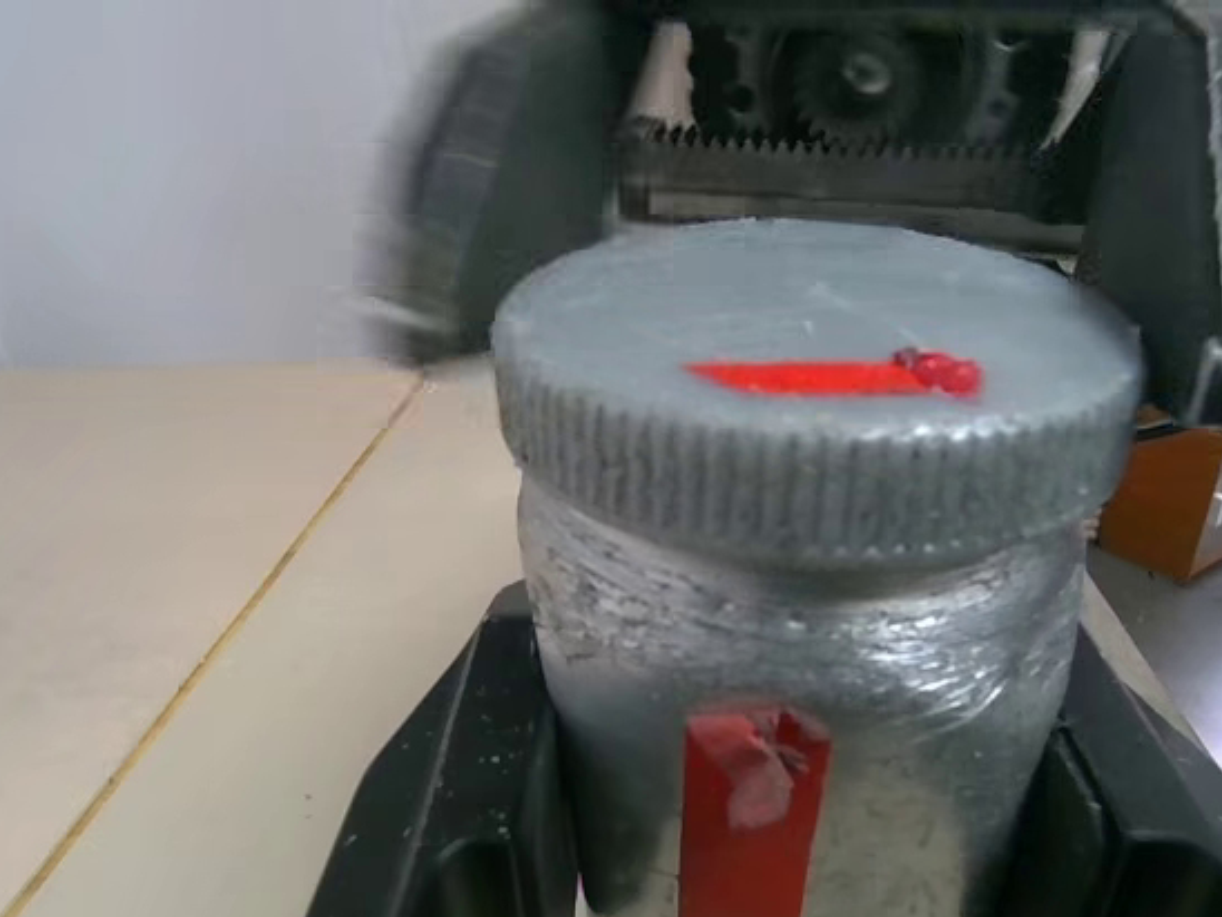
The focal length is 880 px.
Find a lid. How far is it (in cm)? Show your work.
Pixel: (730, 389)
Edge pixels: (500, 393), (1138, 393)
Apparent size = 1138 - 500 = 638 px
True size ≈ 4.2 cm
Distance from the camera = focal length · true size / apparent size = 880 · 4.2 / 638 = 5.8 cm
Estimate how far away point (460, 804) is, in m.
0.06
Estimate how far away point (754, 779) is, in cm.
5.9
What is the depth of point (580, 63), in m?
0.09
